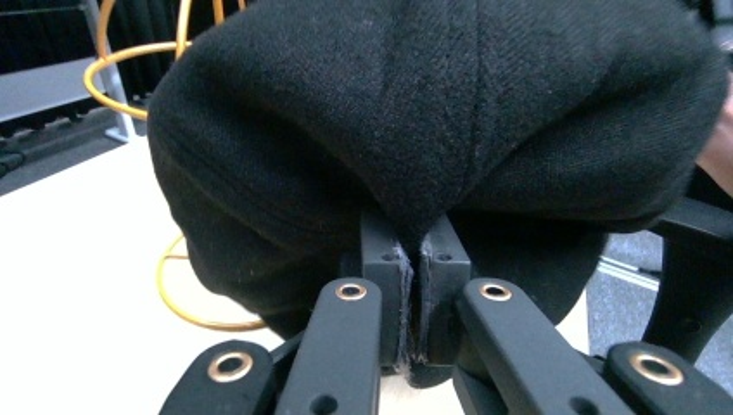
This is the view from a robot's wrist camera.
Which one is less deep in the scene, the surface at [305, 232] or the surface at [21, 204]? Answer in JSON.
Answer:
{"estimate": "surface at [305, 232]"}
How far back from the lens is the surface at [453, 130] (millimetres)? Answer in JSON.
Answer:
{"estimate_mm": 77}
Depth estimate for the surface at [166, 140], please. In millimetres, please. Answer in JSON.
Answer:
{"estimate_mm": 93}
Work out how far the surface at [460, 59] is from the camera's viewpoint. In millimetres, please. Answer in JSON.
Answer:
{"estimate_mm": 74}
